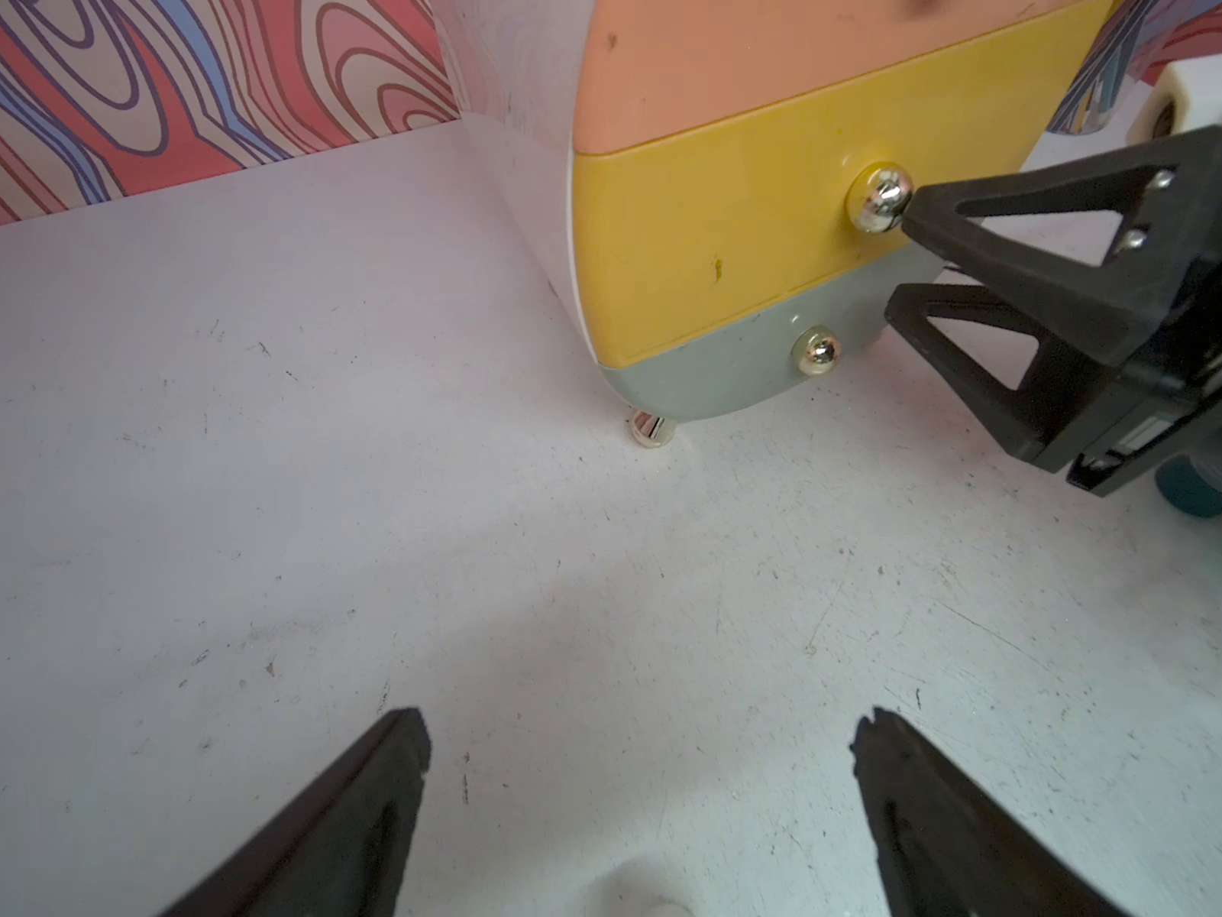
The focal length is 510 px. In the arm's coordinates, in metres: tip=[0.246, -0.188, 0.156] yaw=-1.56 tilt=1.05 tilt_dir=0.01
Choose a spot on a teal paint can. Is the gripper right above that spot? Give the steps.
Teal paint can: at (1203, 494)
Spot straight below the gripper: (639, 780)
Error right in the picture ≈ 0.290 m
Error up in the picture ≈ 0.117 m
Picture right, in the arm's axes = (cos(yaw), sin(yaw)) = (cos(-1.56), sin(-1.56)) = (0.011, -1.000)
Picture up, in the arm's axes = (-sin(yaw), cos(yaw)) = (1.000, 0.011)
Move = error right × picture right + error up × picture up = 0.290 × (0.011, -1.000) + 0.117 × (1.000, 0.011) = (0.120, -0.289) m
Goal = tip + move = (0.246, -0.188) + (0.120, -0.289) = (0.366, -0.477) m
Distance to move = √(0.120² + (-0.289)²) = 0.313 m
Lined up (within 0.02 m)? 0.313 ≥ 0.02, so no
